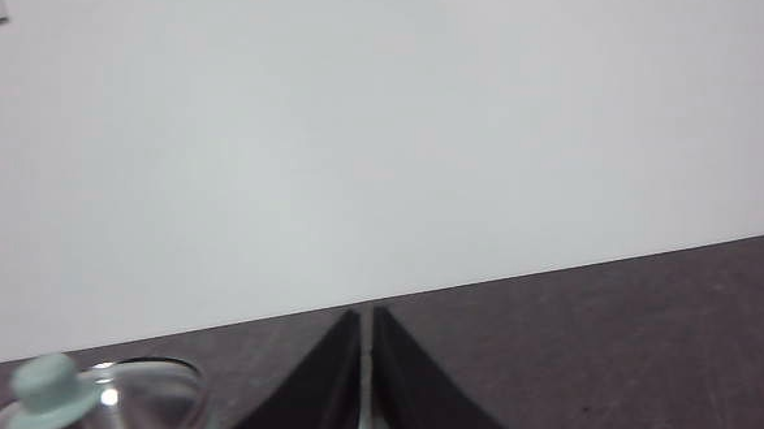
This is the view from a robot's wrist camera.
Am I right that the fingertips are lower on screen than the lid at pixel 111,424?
no
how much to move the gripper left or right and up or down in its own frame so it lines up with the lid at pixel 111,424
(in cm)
left by 14.9 centimetres; down by 18.5 centimetres
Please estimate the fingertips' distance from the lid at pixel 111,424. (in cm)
29.3 centimetres
